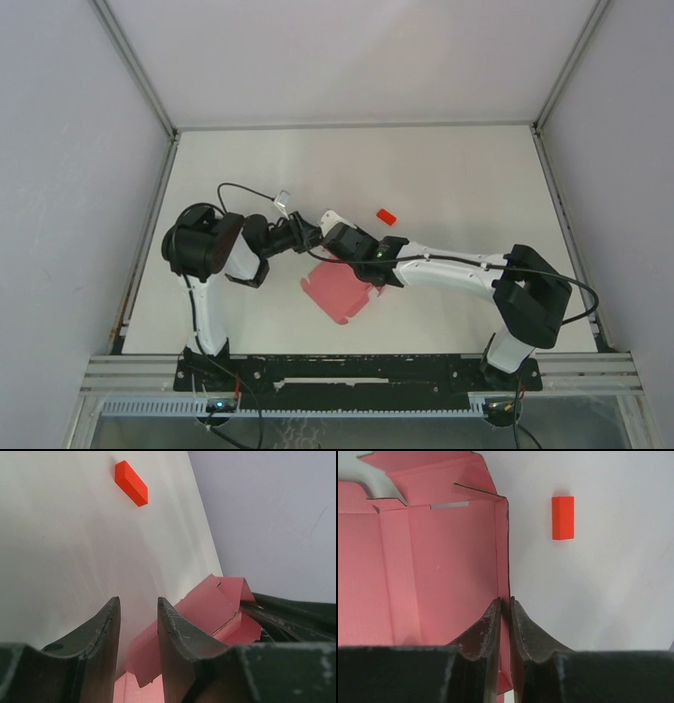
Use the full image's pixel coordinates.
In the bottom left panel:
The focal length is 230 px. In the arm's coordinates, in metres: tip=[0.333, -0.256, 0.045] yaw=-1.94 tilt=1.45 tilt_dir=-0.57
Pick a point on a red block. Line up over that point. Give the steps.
Red block: at (130, 482)
Going straight down, the gripper lands at: (89, 611)
Error right in the picture: about 0.025 m
Error up in the picture: about 0.145 m
Picture right, in the arm's axes = (cos(yaw), sin(yaw)) = (cos(-1.94), sin(-1.94)) = (-0.361, -0.933)
Picture up, in the arm's axes = (-sin(yaw), cos(yaw)) = (0.933, -0.361)
Move = error right * picture right + error up * picture up = 0.025 * (-0.361, -0.933) + 0.145 * (0.933, -0.361) = (0.126, -0.076) m
Goal = tip + move = (0.333, -0.256) + (0.126, -0.076) = (0.459, -0.332) m
Distance to move = sqrt(0.126^2 + (-0.076)^2) = 0.147 m
Lined up to begin with (within 0.02 m)? 0.147 >= 0.02, so no
